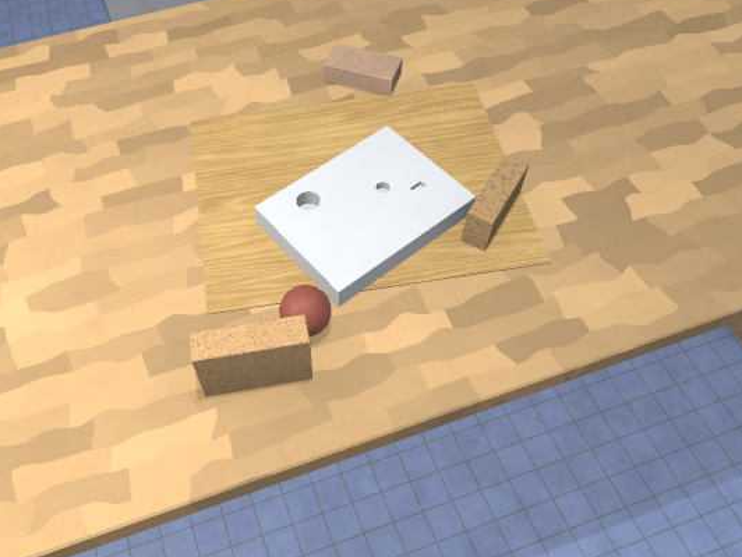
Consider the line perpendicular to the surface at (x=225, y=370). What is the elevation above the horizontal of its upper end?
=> Approx. 0°.
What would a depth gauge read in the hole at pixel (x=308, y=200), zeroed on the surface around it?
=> Approx. 1.7 cm.
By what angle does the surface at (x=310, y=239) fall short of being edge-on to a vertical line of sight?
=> Approx. 90°.
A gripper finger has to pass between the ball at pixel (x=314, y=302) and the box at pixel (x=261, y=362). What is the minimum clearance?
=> Approx. 0.6 cm.
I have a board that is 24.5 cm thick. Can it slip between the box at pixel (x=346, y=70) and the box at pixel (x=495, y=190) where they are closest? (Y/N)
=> N.
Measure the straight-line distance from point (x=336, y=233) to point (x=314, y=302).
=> Approx. 8.4 cm.
